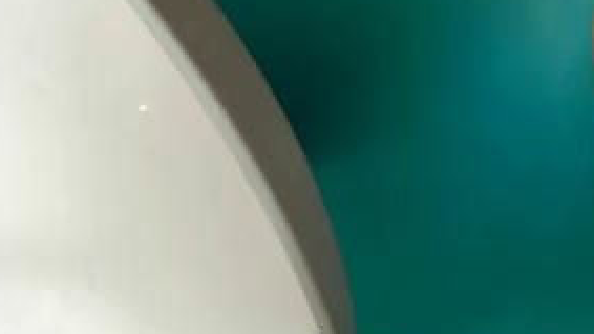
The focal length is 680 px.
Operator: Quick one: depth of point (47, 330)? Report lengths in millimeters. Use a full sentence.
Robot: The distance between the lens and point (47, 330) is 125 millimeters.
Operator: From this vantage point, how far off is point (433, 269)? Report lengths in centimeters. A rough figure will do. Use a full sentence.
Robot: The camera is separated from point (433, 269) by 23 centimeters.
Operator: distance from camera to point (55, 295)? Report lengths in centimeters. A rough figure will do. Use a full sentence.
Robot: The camera is separated from point (55, 295) by 12 centimeters.
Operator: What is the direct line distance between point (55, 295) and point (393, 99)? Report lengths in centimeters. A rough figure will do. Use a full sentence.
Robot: The straight-line distance between point (55, 295) and point (393, 99) is 14 centimeters.
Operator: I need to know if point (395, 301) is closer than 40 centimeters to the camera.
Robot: Yes
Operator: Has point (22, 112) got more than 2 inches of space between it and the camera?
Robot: Yes
